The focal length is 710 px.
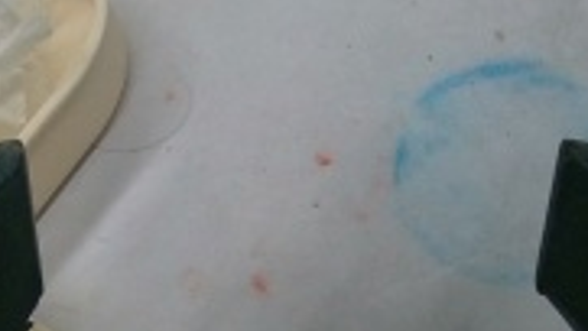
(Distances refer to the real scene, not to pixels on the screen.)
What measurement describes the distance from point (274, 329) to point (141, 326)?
0.088ft

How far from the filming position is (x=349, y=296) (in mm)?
129

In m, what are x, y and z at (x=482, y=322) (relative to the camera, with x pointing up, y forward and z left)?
(-0.027, 0.122, -0.032)

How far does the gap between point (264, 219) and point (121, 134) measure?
0.043 metres

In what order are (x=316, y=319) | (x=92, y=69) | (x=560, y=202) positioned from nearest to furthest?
(x=560, y=202) < (x=316, y=319) < (x=92, y=69)

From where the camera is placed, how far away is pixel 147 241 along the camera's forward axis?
0.474 ft

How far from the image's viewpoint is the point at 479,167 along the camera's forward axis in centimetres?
13.8

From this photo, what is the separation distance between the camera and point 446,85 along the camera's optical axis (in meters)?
0.150

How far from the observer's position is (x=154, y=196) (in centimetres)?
15.0

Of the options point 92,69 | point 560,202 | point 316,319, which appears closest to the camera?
point 560,202

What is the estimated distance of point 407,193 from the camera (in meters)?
0.138

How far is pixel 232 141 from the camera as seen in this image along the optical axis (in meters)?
0.154

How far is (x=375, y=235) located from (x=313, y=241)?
1.2 cm

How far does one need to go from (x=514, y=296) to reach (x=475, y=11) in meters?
0.067

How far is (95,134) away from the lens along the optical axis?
15.9 centimetres

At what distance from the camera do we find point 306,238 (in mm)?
138

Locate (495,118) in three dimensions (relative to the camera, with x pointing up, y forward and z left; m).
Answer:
(0.009, 0.143, -0.040)

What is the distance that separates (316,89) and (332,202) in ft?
0.095

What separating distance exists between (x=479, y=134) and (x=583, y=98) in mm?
21

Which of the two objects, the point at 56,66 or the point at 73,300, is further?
the point at 56,66

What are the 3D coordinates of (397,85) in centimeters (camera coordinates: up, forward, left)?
(1.6, 15.2, -2.2)

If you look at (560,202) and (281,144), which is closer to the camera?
(560,202)

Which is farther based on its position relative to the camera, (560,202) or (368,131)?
(368,131)
